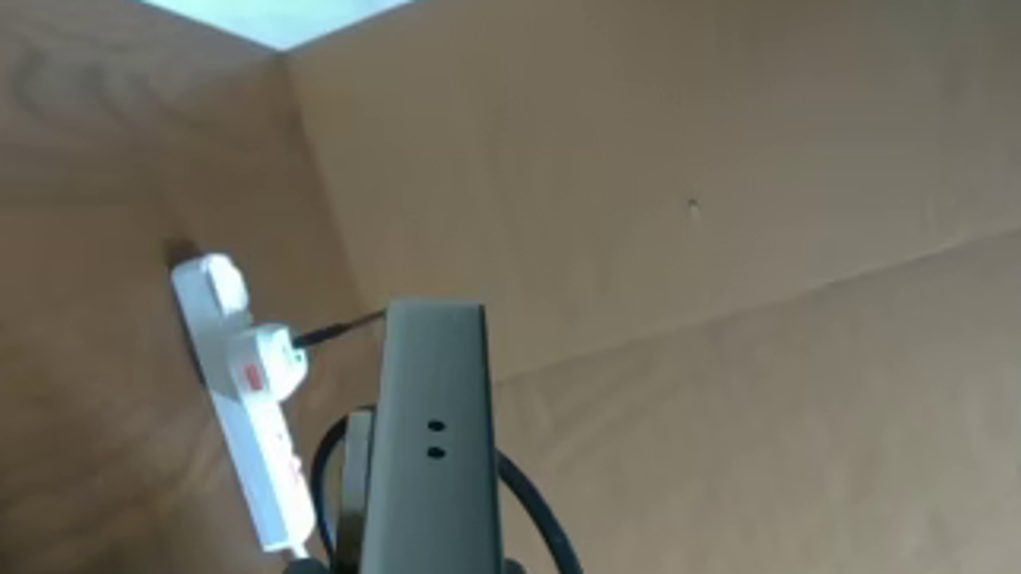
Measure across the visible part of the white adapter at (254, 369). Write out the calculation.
Physical size ≈ 20.5 cm
Edge pixels: (215, 255), (310, 528)
Size in the image = sqrt((310 - 215)^2 + (528 - 255)^2) = 289 px
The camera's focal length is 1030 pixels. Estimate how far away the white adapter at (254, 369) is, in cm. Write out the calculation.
Distance from the camera = focal length * physical size / size in the image = 1030 * 20.5 / 289 = 73.1 cm
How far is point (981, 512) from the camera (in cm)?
98.5
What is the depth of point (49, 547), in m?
0.488
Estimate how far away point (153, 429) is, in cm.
61.5
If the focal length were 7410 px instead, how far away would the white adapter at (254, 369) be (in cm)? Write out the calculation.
Distance from the camera = focal length * physical size / size in the image = 7410 * 20.5 / 289 = 525.6 cm
